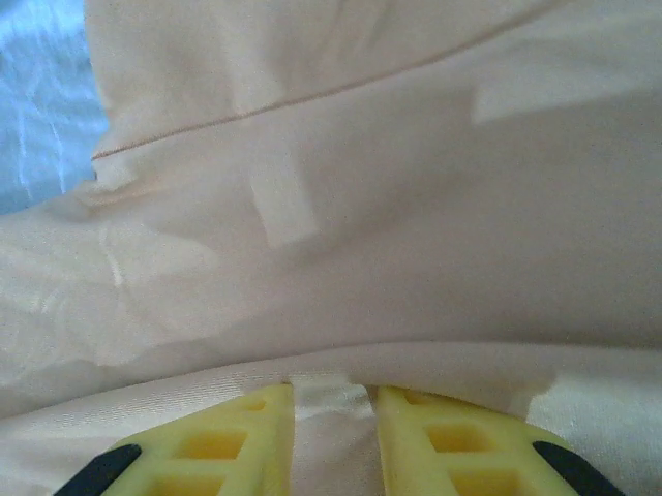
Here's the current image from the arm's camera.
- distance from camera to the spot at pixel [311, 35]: 10.9 centimetres
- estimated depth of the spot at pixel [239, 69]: 12.0 centimetres
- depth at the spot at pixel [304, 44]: 11.0 centimetres
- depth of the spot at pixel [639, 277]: 8.0 centimetres
